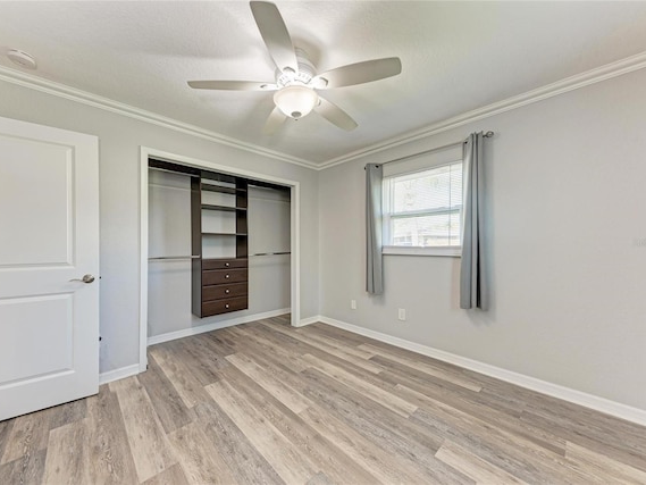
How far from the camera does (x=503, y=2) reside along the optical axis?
1431 millimetres

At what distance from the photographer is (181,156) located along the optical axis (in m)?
2.67

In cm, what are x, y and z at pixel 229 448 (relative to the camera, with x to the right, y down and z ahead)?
(-56, 122, 152)

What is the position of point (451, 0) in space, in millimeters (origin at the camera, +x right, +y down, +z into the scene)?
(660, -1260, 1402)

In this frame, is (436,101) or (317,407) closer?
(317,407)

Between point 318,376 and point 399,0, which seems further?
point 318,376

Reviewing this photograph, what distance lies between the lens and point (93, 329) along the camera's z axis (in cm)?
200

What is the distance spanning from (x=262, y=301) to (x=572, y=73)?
419cm

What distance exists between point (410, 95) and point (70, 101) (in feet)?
9.29

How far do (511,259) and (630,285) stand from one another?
678 mm

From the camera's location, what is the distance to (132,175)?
236cm

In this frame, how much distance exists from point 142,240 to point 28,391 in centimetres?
132

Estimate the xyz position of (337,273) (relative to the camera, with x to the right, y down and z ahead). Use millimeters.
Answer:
(197, 458, 3890)

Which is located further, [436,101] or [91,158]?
[436,101]

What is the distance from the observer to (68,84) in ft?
6.45

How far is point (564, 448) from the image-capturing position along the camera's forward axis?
5.33ft

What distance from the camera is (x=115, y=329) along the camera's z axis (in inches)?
88.8

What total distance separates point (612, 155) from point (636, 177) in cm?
21

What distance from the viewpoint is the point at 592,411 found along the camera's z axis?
6.51ft

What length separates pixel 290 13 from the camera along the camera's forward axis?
142 centimetres

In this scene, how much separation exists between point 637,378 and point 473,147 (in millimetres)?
2043
